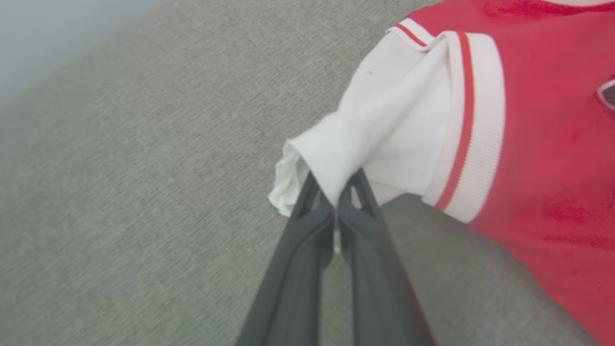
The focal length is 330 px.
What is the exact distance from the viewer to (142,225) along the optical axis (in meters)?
0.19

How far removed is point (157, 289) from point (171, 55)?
15.6 centimetres

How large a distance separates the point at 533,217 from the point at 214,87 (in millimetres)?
190

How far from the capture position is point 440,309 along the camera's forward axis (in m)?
0.15

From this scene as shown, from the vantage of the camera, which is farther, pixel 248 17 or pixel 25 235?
pixel 248 17

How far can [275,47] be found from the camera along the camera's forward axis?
21.8 centimetres

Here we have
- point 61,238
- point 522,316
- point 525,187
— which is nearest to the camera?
point 525,187

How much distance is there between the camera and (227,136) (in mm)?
200

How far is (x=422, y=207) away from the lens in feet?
0.53

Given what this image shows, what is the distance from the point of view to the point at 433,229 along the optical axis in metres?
0.16

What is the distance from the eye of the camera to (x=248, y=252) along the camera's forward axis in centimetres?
17.3

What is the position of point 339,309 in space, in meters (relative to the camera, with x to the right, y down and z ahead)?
(0.014, 0.061, 0.154)

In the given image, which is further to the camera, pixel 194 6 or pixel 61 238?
pixel 194 6

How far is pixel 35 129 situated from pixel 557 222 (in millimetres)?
314

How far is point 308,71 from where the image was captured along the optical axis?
0.20m

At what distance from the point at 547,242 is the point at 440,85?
7.4cm

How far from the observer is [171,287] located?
0.578 ft

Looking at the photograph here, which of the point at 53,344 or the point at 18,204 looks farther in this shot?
the point at 18,204

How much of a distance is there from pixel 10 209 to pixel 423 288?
0.798 feet

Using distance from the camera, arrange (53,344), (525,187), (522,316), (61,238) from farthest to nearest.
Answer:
(61,238) > (53,344) > (522,316) > (525,187)

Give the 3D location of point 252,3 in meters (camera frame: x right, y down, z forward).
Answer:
(-0.041, -0.126, 0.243)

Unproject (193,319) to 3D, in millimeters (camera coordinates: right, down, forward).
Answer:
(-53, 68, 168)

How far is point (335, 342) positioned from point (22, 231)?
19.0cm
